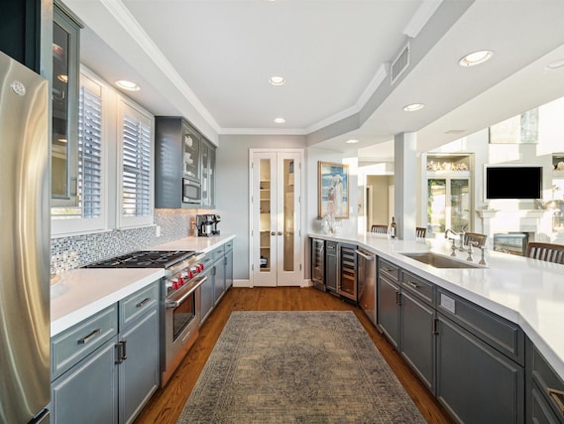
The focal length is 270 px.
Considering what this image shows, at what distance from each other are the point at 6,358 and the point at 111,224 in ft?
5.41

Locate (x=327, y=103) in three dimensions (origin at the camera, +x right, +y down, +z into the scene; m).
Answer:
(0.59, -1.39, 3.46)

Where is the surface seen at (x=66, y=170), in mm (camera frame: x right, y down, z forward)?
(-1108, -214, 1406)

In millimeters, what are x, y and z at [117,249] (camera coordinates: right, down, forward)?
(-1424, 327, 2357)

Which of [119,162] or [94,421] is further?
[119,162]

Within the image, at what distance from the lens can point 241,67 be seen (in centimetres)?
256

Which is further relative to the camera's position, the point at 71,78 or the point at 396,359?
the point at 396,359

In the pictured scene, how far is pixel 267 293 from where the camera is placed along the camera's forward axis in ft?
13.9

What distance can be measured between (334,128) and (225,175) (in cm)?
193

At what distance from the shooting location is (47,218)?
2.94 ft

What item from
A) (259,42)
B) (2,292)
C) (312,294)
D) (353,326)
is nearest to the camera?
(2,292)

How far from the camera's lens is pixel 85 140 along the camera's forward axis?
1929mm

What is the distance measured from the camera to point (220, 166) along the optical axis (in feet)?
15.0

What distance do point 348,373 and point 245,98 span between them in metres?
3.08

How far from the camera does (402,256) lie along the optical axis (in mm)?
2347

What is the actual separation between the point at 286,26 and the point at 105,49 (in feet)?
3.98

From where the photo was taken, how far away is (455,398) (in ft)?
5.08

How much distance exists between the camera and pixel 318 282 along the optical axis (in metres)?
4.37

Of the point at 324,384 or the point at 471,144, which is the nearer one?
the point at 324,384

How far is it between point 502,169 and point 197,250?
7465 mm

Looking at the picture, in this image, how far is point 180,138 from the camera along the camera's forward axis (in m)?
2.99

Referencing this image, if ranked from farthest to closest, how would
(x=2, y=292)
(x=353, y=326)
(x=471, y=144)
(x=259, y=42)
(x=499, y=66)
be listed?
(x=471, y=144) → (x=353, y=326) → (x=259, y=42) → (x=499, y=66) → (x=2, y=292)

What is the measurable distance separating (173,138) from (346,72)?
1935mm
